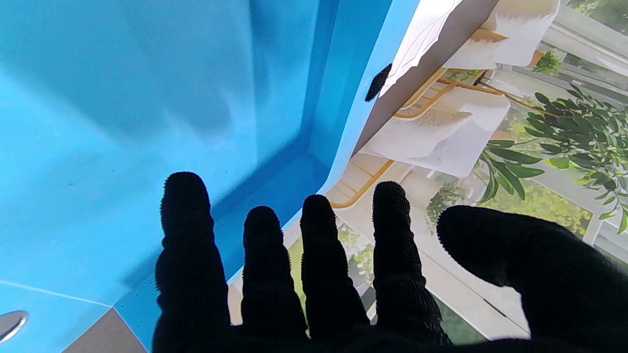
From where the picture was taken, the point at 42,168 is about 10.5 cm away.
The 3D distance between the point at 122,17 and the point at 42,168 comes to 6.8 cm.
The z-distance from the camera to the point at 182,314 is 6.5 cm.
The scene depth at the point at 611,38 is 78.5 cm.
Between the point at 65,207 and the point at 98,14, the one lying at greater depth is the point at 65,207.
In terms of distance to the camera, between the point at 122,17 and the point at 506,245 the larger belongs to the point at 122,17.
